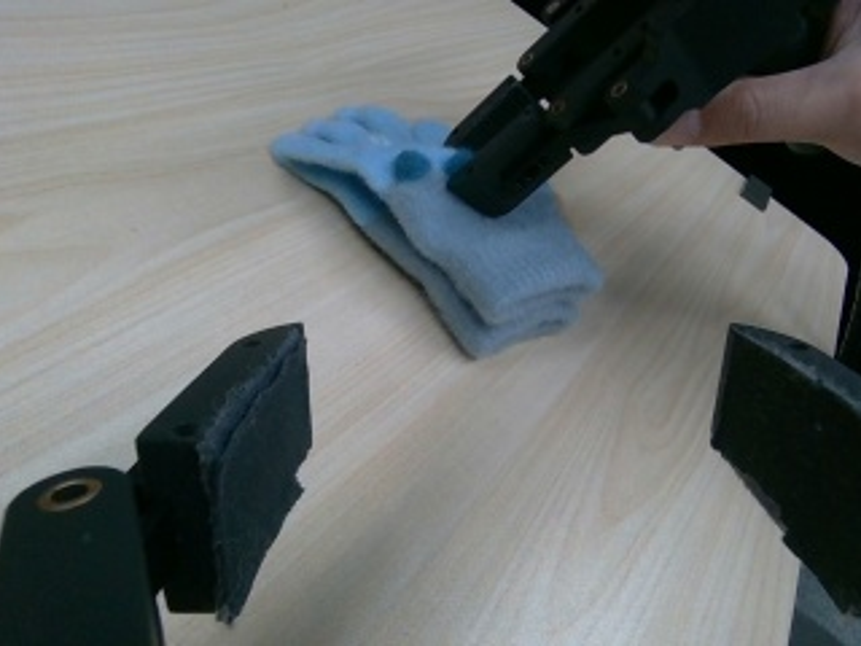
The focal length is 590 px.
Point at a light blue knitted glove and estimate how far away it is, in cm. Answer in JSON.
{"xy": [499, 265], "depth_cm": 19.9}
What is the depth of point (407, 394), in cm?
18.6
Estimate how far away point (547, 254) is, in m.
0.212
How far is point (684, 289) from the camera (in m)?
0.302
